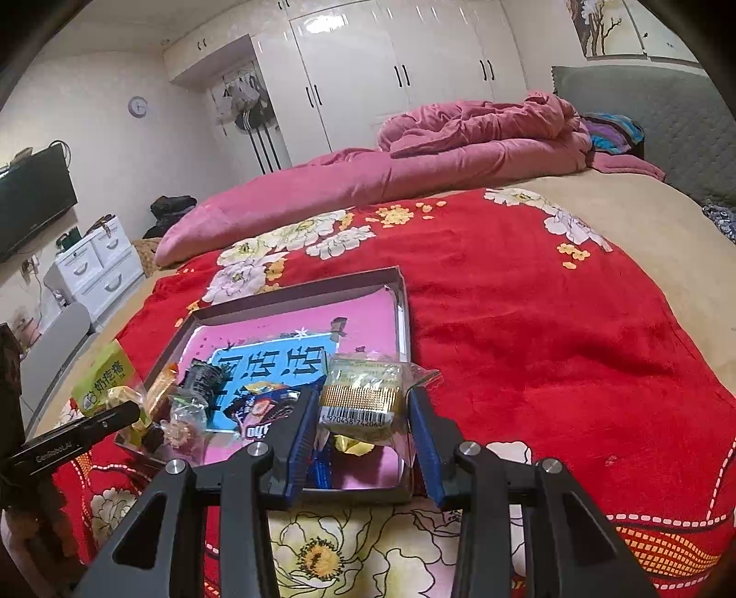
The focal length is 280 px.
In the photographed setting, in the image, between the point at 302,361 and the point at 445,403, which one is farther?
the point at 302,361

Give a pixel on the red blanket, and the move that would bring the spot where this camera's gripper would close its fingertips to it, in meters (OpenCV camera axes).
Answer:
[529, 322], offset (0.139, -0.036, 0.082)

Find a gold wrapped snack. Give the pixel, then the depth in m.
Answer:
(361,393), 0.108 m

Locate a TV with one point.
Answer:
[32, 203]

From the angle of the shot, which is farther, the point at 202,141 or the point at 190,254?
the point at 202,141

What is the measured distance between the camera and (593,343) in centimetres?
17.7

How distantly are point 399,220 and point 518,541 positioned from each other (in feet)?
1.483

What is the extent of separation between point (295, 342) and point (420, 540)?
22.1 cm

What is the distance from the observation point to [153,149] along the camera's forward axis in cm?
163.8

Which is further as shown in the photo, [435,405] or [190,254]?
[190,254]

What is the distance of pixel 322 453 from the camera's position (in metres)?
0.153

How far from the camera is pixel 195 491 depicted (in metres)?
0.059

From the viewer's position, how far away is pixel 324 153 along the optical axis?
225.5 cm

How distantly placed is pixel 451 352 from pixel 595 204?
535 mm

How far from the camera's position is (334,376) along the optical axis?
0.389ft

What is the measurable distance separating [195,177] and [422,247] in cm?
294.2

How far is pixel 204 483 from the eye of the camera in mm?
63

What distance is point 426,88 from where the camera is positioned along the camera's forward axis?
1804 mm

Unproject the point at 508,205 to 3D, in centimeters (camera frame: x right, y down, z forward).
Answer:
(23.1, -18.8, 38.5)

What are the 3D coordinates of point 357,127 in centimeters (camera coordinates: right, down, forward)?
(-6.7, -173.8, 209.5)
